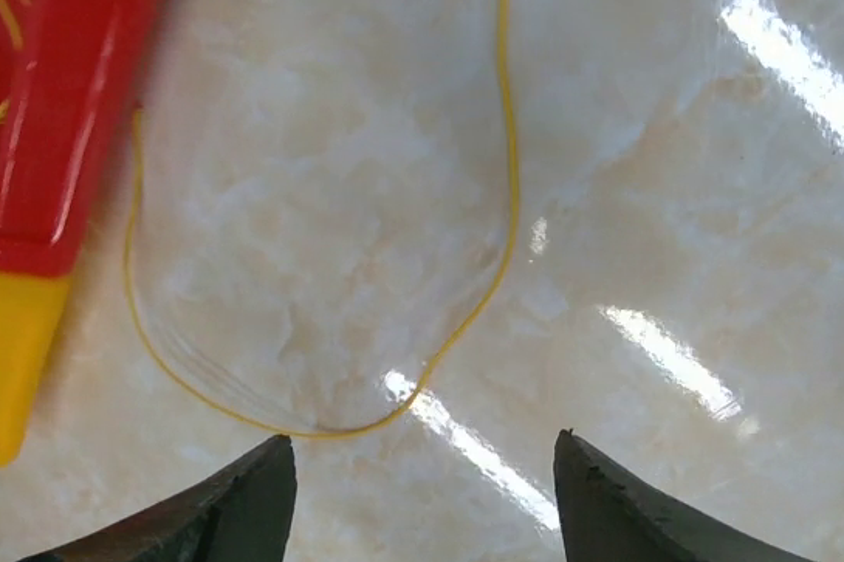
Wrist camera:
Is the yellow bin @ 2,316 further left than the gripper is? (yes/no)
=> yes
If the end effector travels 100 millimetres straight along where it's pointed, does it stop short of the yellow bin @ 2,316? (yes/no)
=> no
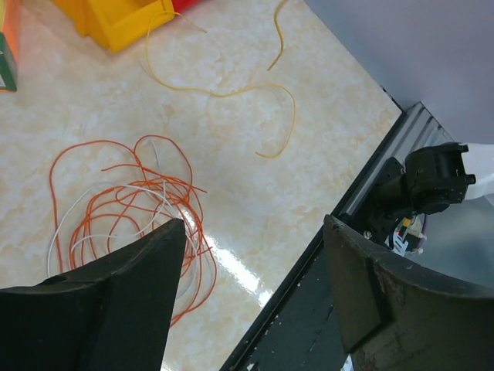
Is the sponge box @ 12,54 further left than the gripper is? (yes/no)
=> yes
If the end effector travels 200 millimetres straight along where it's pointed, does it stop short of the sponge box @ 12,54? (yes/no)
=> yes
